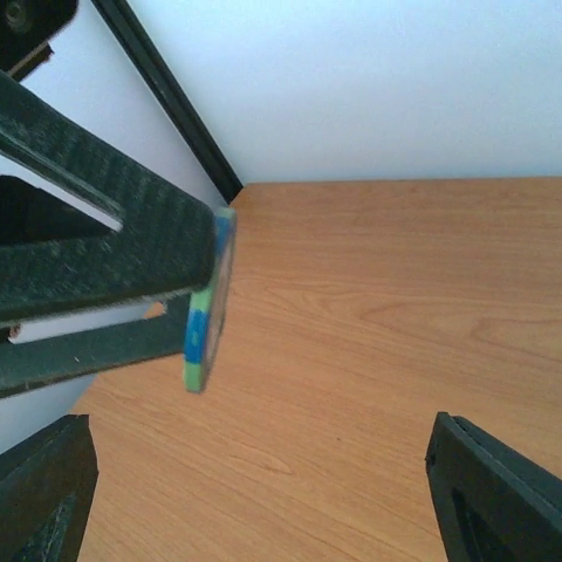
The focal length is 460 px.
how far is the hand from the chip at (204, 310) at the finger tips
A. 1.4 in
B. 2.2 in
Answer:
A
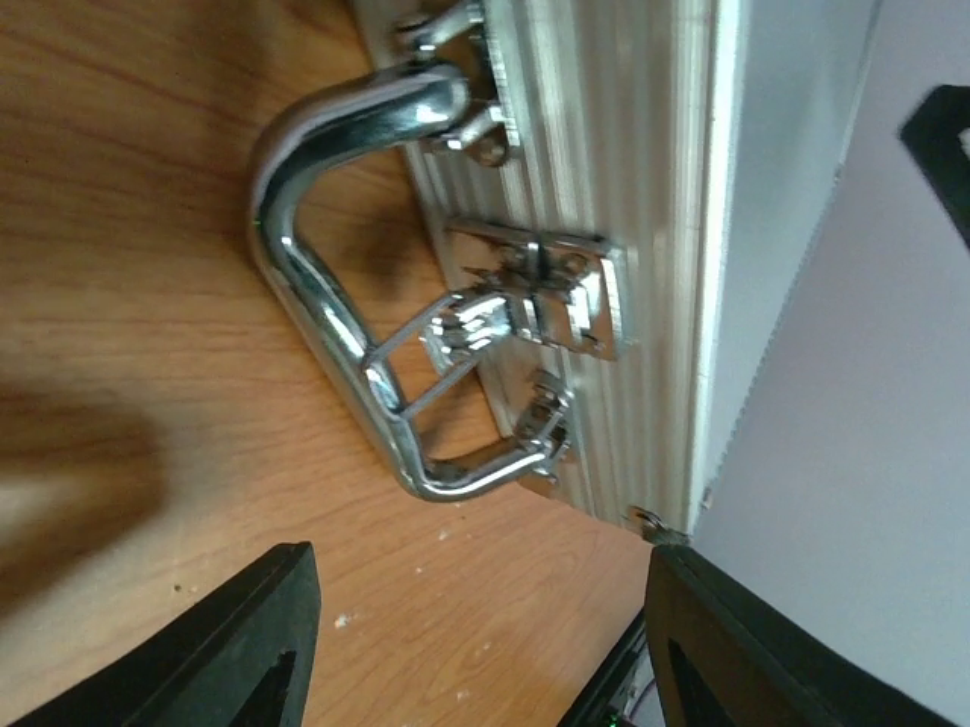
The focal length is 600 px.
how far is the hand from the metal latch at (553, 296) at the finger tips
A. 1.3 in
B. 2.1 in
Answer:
B
